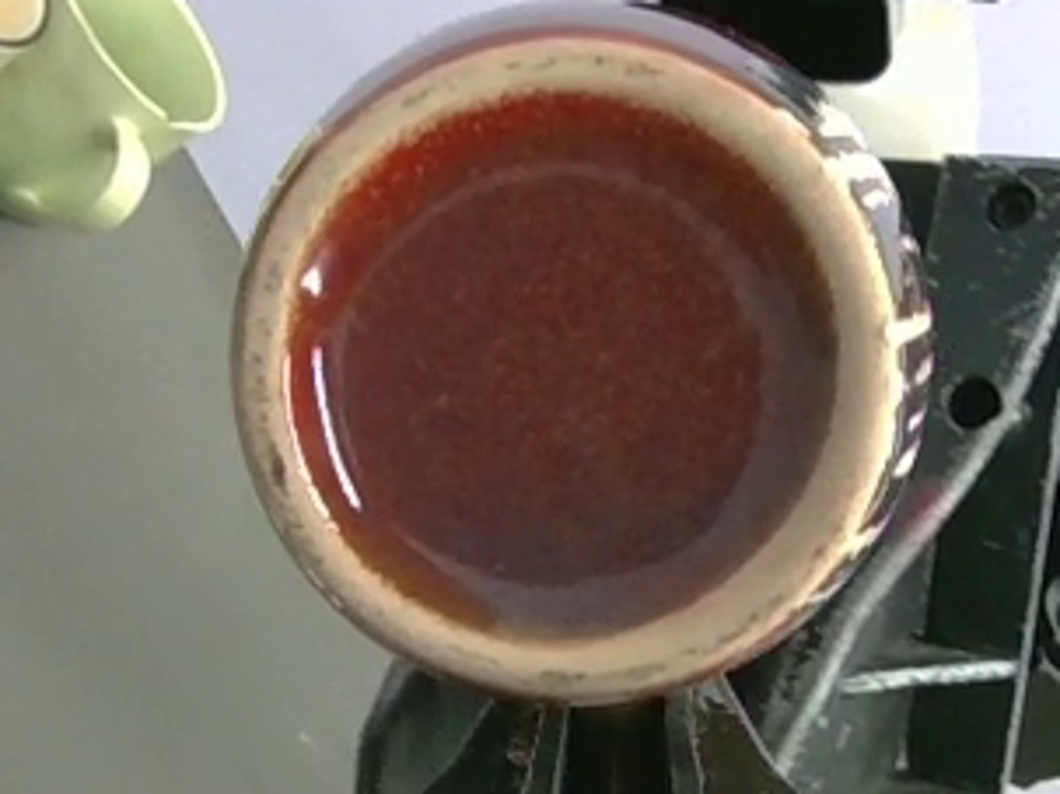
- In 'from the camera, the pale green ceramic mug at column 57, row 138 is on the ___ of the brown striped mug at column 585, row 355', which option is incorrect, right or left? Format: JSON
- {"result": "right"}
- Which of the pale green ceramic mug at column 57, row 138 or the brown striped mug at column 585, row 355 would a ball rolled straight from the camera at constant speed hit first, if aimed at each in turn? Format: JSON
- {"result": "the brown striped mug"}
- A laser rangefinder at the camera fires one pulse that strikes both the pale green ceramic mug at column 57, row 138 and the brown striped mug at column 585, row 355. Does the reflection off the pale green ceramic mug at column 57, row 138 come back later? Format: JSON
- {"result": "yes"}
